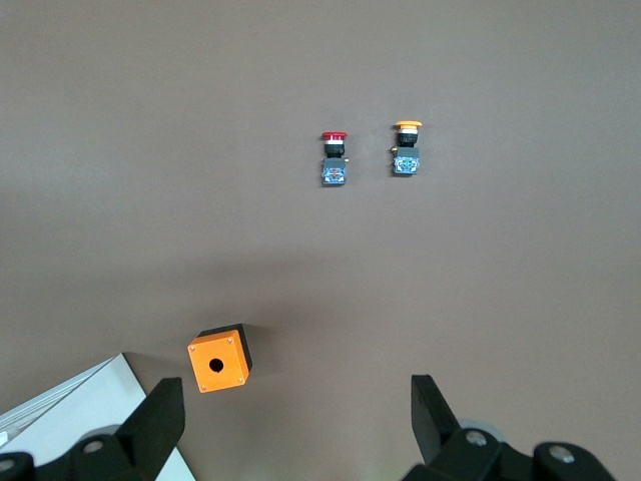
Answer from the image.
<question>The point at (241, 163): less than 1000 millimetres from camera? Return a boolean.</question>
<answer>True</answer>
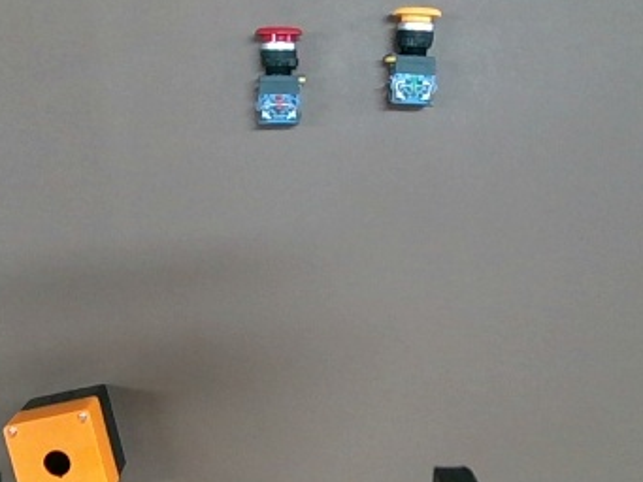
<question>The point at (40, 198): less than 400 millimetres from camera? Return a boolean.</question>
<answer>False</answer>
